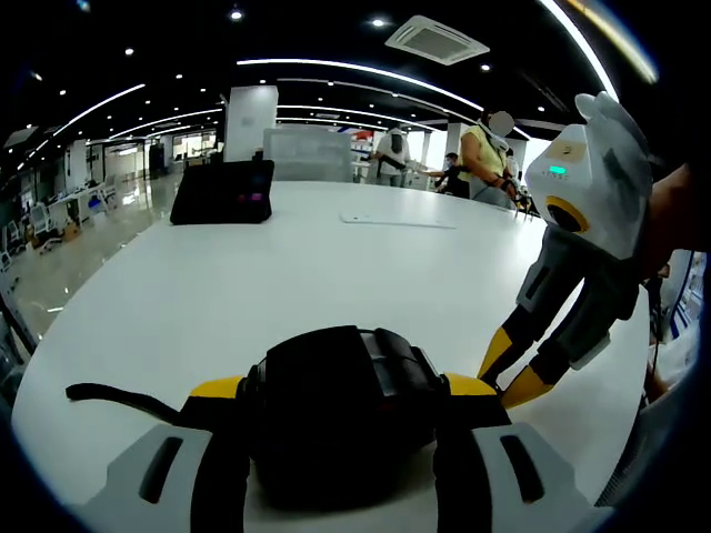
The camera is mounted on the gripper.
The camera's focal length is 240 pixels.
Question: Let me know how far beyond the point at (287,274) the dark tablet at (222,191) sits along the viewing direction. Answer in cm. A rough figure will do. Just the number.
Answer: 15

Question: quick q: the white power strip at (398,220) under 29 cm from the cam? Write 1 for yes and 0 for no.
Answer: 0

Question: Identify the one closer to the camera: the black tape measure case at (339,408) or the point at (233,364).
Answer: black tape measure case at (339,408)

Question: Who's farther from the camera here, the point at (408,464) or the point at (480,295)?
Answer: point at (480,295)

Question: In this image, is the point at (449,123) over 1000 cm away from the camera? Write 1 for yes and 0 for no.
Answer: 0

Question: camera to the point at (304,260) distance pls
Answer in cm. A rough figure will do. Just the number.
Answer: 32

